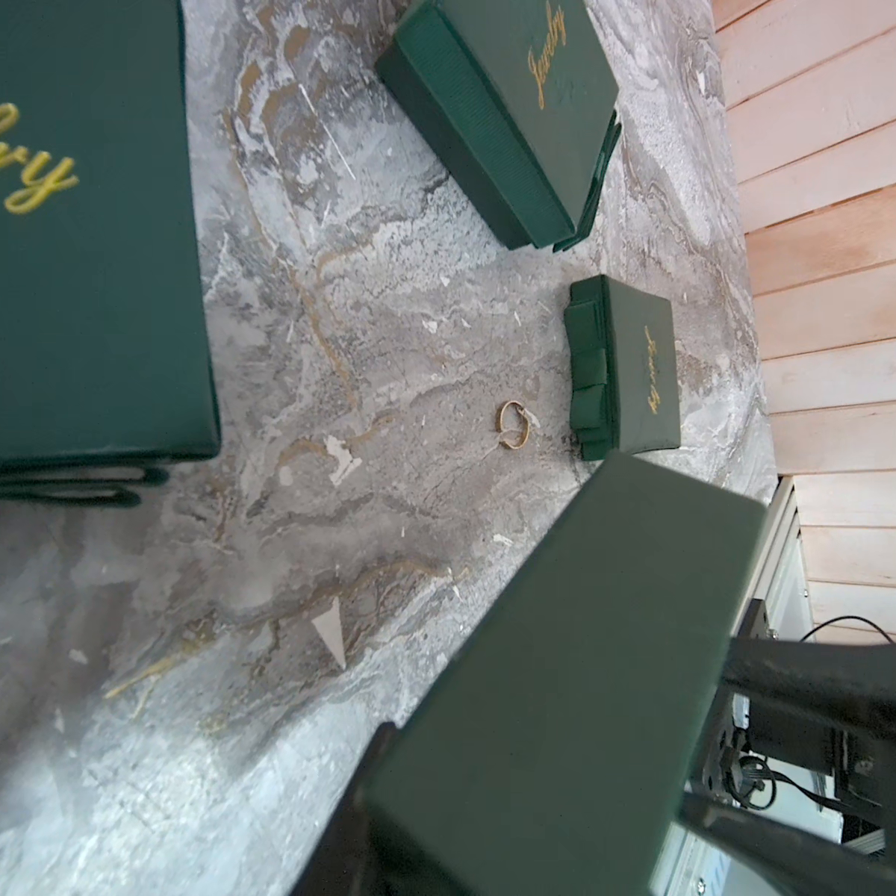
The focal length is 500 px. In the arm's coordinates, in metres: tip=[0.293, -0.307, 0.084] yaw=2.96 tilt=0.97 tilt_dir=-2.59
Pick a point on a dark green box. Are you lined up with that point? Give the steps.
Dark green box: pixel (498, 76)
Spot straight below the gripper: (473, 742)
Error right in the image ~ 0.039 m
Error up in the image ~ 0.171 m
Image right, in the arm's axes = (cos(yaw), sin(yaw)) = (cos(2.96), sin(2.96)) = (-0.984, 0.181)
Image up, in the arm's axes = (-sin(yaw), cos(yaw)) = (-0.181, -0.984)
Move = error right * image right + error up * image up = 0.039 * (-0.984, 0.181) + 0.171 * (-0.181, -0.984) = (-0.069, -0.161) m
New position = tip + move = (0.293, -0.307) + (-0.069, -0.161) = (0.224, -0.468) m
Length of the move = sqrt((-0.069)**2 + (-0.161)**2) = 0.175 m
Lined up (within 0.02 m)? 0.175 >= 0.02, so no
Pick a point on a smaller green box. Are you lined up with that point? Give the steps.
Smaller green box: pixel (617, 319)
Spot straight below the gripper: (473, 742)
Error right in the image ~ 0.148 m
Error up in the image ~ 0.130 m
Image right, in the arm's axes = (cos(yaw), sin(yaw)) = (cos(2.96), sin(2.96)) = (-0.984, 0.181)
Image up, in the arm's axes = (-sin(yaw), cos(yaw)) = (-0.181, -0.984)
Move = error right * image right + error up * image up = 0.148 * (-0.984, 0.181) + 0.130 * (-0.181, -0.984) = (-0.169, -0.101) m
New position = tip + move = (0.293, -0.307) + (-0.169, -0.101) = (0.124, -0.408) m
Length of the move = sqrt((-0.169)**2 + (-0.101)**2) = 0.197 m
Lined up (within 0.02 m)? 0.197 >= 0.02, so no
